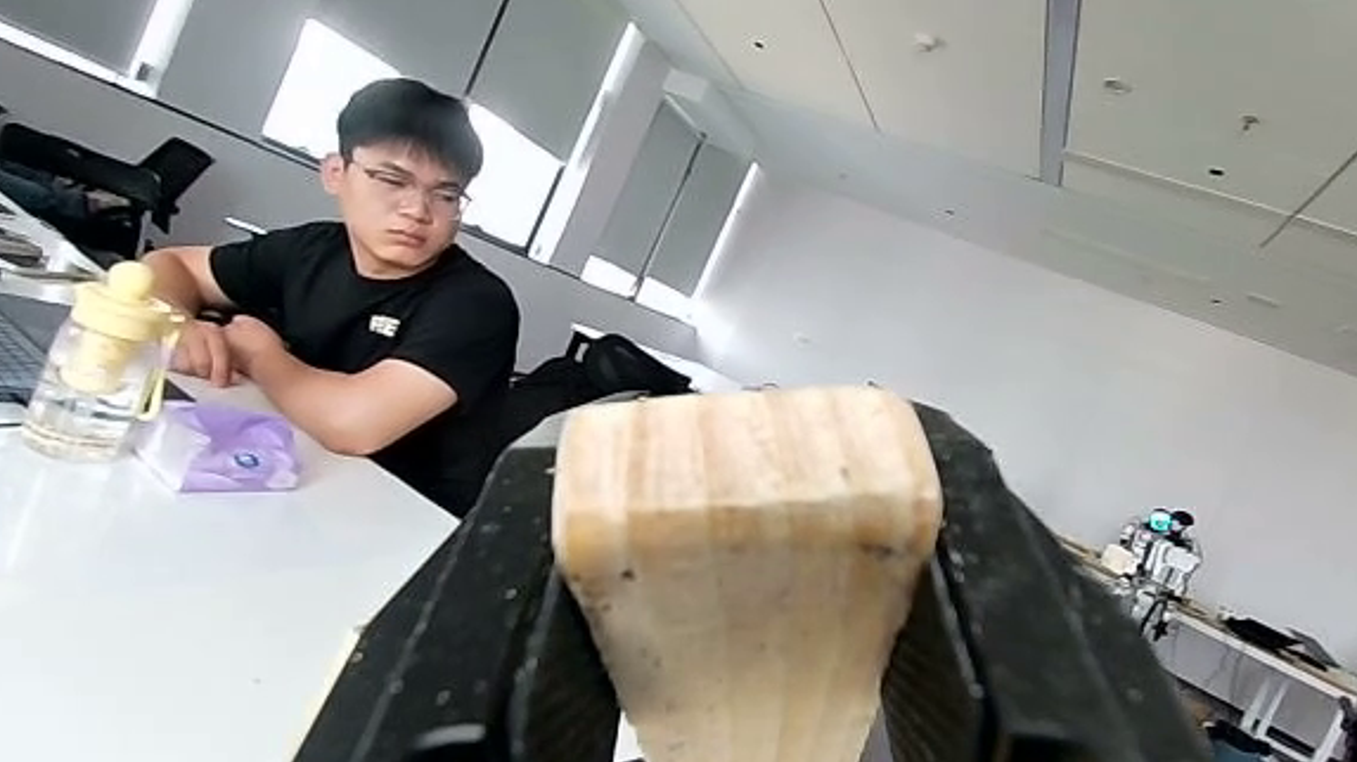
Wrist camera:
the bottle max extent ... 7.3 inches
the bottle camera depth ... 25.7 inches
